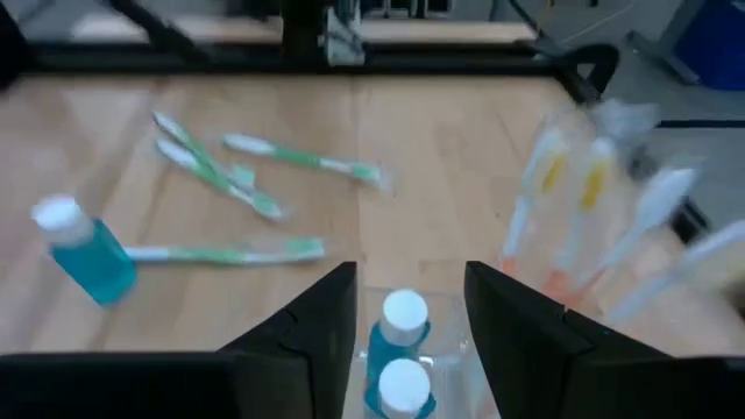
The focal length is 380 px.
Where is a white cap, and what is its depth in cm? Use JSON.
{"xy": [404, 306], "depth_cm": 19.1}
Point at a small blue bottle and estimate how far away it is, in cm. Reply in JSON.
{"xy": [86, 250], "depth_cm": 24.2}
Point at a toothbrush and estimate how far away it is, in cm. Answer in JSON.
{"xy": [366, 172], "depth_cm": 38.1}
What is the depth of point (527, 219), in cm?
19.8
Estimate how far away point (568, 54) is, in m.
0.53
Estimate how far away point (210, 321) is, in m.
0.28
